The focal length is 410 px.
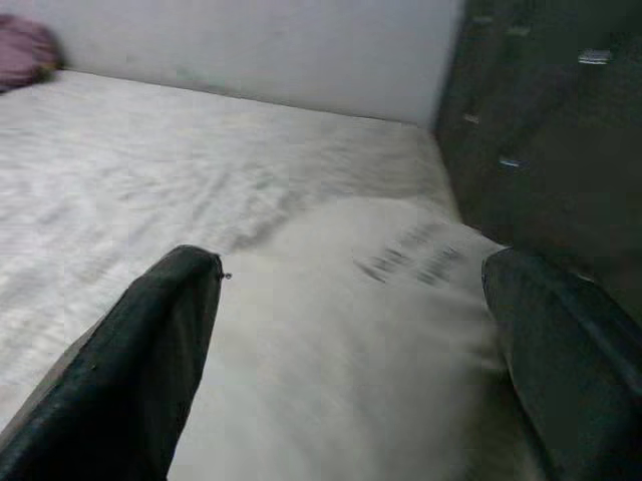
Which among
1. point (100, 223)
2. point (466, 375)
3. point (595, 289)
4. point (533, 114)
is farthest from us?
point (100, 223)

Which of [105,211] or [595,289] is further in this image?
[105,211]

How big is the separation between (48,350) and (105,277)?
0.127 metres

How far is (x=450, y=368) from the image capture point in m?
0.326

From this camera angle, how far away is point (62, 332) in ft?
1.587

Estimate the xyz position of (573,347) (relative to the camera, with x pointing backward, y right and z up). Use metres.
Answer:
(-0.070, 0.043, -0.019)

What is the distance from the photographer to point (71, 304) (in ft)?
1.708

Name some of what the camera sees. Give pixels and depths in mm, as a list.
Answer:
- pillow [341, 330]: 319 mm

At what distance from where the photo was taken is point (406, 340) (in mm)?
326

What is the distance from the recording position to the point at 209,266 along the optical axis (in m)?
0.094

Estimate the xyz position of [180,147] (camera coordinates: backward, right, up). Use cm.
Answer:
(-94.2, -31.9, 20.5)

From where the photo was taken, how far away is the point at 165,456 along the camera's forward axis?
2.83 inches

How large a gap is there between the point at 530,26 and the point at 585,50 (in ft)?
0.640

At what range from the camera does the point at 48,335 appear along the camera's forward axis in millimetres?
479

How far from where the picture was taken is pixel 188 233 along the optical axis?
2.203 feet

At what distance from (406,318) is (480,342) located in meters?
0.076

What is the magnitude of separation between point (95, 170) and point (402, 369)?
2.470 ft

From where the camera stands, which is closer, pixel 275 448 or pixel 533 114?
pixel 275 448
